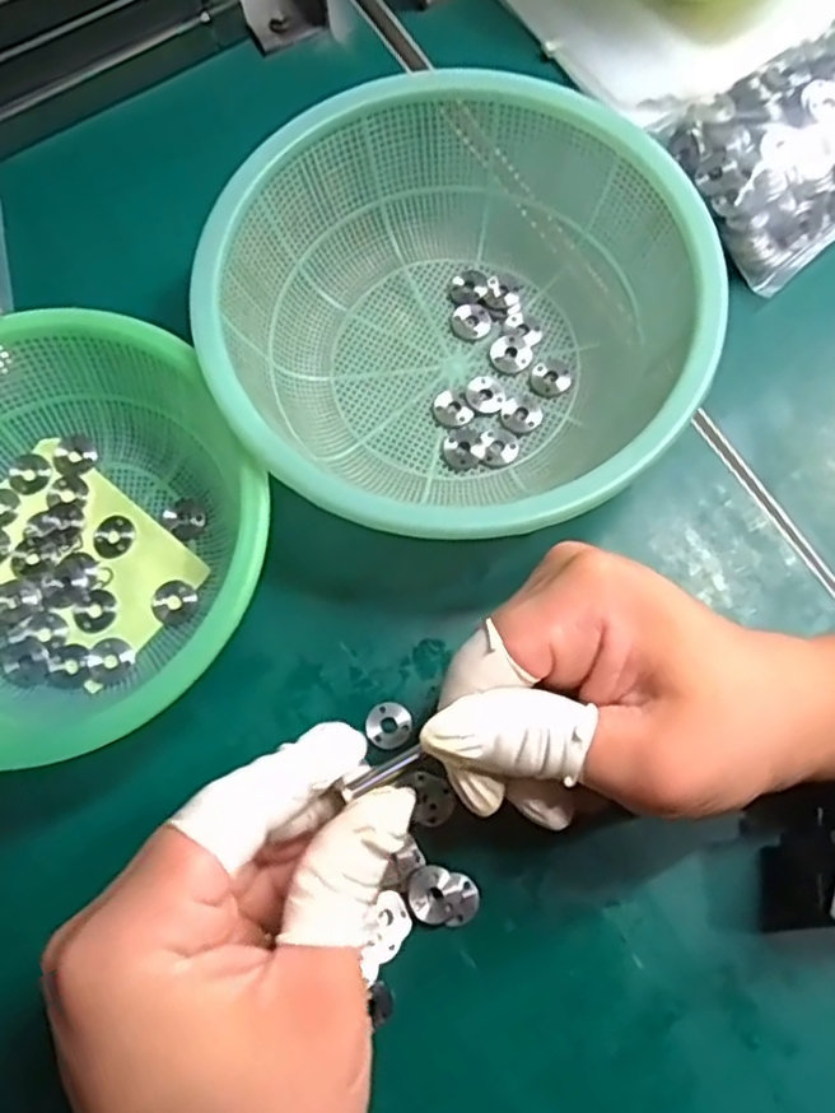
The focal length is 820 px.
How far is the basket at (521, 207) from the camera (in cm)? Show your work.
Opposite edges: (188, 303), (728, 303)
Physical size ≈ 21.1 cm
Size in pixels = 728 - 188 = 540 px
Distance = focal length · physical size / size in pixels = 820 · 21.1 / 540 = 32.0 cm
